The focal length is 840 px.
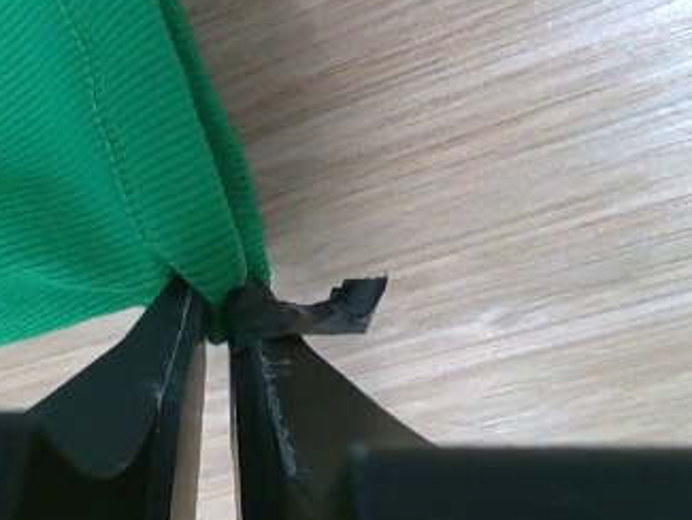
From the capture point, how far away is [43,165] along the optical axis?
14.4 cm

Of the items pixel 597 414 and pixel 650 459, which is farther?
pixel 597 414

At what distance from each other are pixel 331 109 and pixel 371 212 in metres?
0.02

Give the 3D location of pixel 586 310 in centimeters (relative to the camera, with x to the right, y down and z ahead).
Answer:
(4.3, 0.9, 15.9)

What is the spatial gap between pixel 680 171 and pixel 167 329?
0.09 m

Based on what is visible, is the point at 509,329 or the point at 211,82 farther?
the point at 509,329

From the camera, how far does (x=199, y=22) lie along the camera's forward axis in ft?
0.45

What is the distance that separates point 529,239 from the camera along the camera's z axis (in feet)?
0.50

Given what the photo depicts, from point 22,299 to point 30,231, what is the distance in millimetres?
15

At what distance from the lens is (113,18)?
12.7 centimetres

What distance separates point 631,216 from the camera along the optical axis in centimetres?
15.0

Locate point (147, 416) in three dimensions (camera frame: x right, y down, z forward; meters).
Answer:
(-0.019, 0.015, 0.080)

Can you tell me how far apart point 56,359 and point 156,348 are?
81 mm

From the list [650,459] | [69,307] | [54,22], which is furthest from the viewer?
[69,307]

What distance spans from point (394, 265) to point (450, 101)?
0.03m

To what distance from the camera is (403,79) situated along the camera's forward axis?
0.14 meters

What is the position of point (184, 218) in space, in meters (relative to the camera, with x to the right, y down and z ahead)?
(-0.027, -0.007, 0.136)

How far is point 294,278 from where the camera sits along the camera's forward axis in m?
0.16

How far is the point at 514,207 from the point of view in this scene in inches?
5.92

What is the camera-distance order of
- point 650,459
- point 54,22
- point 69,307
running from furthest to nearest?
point 69,307 → point 54,22 → point 650,459

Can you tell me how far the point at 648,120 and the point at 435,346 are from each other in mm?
56

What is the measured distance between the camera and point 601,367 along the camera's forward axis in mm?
165

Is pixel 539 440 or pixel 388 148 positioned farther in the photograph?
pixel 539 440
